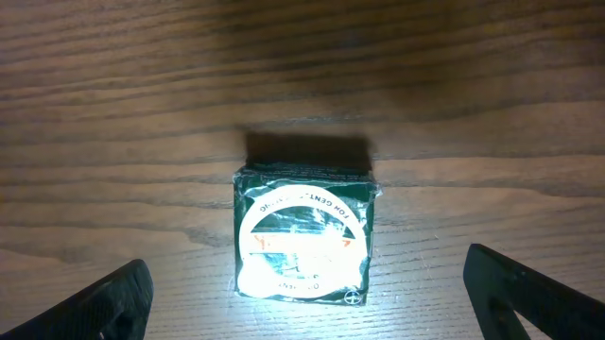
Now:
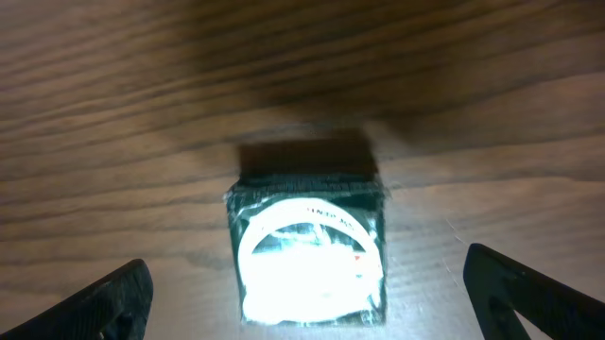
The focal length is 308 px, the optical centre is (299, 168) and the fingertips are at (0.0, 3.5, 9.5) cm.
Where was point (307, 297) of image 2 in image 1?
[298, 275]
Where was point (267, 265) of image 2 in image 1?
[265, 243]
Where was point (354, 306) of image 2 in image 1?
[339, 286]
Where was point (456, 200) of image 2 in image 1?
[436, 202]
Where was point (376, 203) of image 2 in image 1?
[369, 195]
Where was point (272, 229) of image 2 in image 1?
[273, 209]
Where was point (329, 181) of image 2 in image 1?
[328, 172]
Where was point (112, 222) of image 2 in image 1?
[120, 193]
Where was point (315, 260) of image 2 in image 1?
[309, 242]
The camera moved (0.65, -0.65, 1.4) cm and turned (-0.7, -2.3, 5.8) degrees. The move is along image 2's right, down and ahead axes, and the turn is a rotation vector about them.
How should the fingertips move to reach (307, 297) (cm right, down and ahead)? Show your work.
Match in image 1: (298, 275)
Lens distortion: small
Corrected for the turn = (298, 275) rotated by (0.7, 2.3, -5.8) degrees = (321, 270)
Disparity in y = 270 - 297 = -27 px
Pixels from centre = 270 - 168 = 102 px
Depth = (focal length · move down - pixels from centre · move ahead) / disparity = (308 · (-0.65) - 102 · 1.4) / (-27) = (-200.2 - 142.8) / (-27) = -343 / (-27) = 12.7 cm
Right of the camera = (x - centre x) · depth / focal length = (307 - 299) · 12.7 / 308 = 0.3 cm
Down from the camera = (y - centre y) · depth / focal length = (297 - 168) · 12.7 / 308 = 5.3 cm
From the fingertips = (right, down, depth) - fingertips = (0.3, 5.3, 12.7) - (0.0, 3.5, 9.5) = (0.3, 1.8, 3.2) cm
Between the fingers? no
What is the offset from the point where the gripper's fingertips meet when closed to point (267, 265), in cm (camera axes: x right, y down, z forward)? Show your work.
Match in image 1: (265, 243)
Lens distortion: small
Corrected for the turn = (265, 243) rotated by (0.7, 2.3, -5.8) degrees = (285, 241)
Disparity in y = 241 - 265 = -24 px
Pixels from centre = 241 - 168 = 73 px
Depth = (focal length · move down - pixels from centre · move ahead) / disparity = (308 · (-0.65) - 73 · 1.4) / (-24) = (-200.2 - 102.2) / (-24) = -302.4 / (-24) = 12.6 cm
Right of the camera = (x - centre x) · depth / focal length = (267 - 299) · 12.6 / 308 = -1.3 cm
Down from the camera = (y - centre y) · depth / focal length = (265 - 168) · 12.6 / 308 = 4.0 cm
From the fingertips = (right, down, depth) - fingertips = (-1.3, 4.0, 12.6) - (0.0, 3.5, 9.5) = (-1.3, 0.5, 3.1) cm
Between the fingers? no
